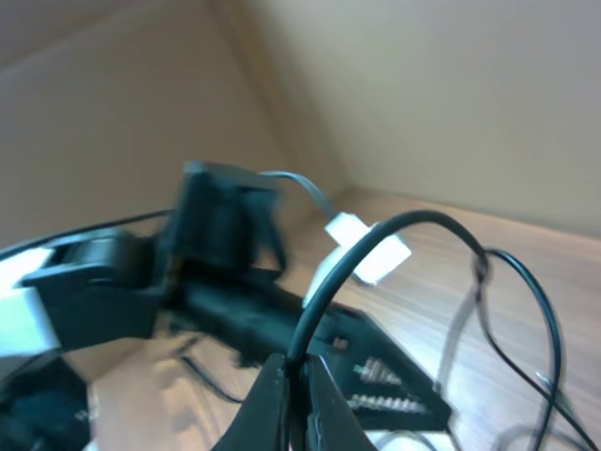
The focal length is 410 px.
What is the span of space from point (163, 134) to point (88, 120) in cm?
14.7

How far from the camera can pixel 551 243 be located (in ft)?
2.055

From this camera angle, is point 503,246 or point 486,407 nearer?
point 486,407

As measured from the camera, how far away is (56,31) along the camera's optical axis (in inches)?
30.04

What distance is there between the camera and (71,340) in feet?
0.824

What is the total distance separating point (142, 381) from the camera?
814mm

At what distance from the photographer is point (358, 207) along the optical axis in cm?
99.4

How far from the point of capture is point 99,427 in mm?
754

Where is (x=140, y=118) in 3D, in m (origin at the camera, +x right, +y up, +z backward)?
(-0.338, 0.227, -0.854)

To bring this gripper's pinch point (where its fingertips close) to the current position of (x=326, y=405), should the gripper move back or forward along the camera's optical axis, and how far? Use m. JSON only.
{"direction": "back", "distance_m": 0.027}

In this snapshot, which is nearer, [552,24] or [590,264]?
[552,24]

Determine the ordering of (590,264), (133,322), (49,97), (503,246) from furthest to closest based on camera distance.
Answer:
1. (49,97)
2. (503,246)
3. (590,264)
4. (133,322)

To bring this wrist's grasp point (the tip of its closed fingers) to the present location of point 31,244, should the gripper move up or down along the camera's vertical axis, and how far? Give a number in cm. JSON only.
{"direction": "up", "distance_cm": 2.1}

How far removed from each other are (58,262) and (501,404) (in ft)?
1.553

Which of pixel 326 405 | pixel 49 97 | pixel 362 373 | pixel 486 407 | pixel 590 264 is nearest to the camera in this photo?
pixel 326 405

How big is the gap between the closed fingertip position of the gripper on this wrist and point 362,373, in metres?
0.149

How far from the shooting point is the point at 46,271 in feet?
0.780

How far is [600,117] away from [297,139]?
0.658 meters

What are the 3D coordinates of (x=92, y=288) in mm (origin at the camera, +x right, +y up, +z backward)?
(-124, -38, -241)

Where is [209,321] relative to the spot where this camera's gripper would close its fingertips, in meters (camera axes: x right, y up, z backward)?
(-0.058, -0.028, -0.170)

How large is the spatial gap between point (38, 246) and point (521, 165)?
0.649 metres

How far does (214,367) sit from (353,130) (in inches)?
23.57

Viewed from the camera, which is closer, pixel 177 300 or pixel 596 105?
pixel 177 300

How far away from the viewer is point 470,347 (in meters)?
0.541

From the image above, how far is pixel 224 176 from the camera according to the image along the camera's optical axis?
0.264 m

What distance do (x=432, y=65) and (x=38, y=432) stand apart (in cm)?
215.1

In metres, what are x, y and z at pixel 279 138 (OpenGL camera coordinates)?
(-0.051, 0.216, -1.007)
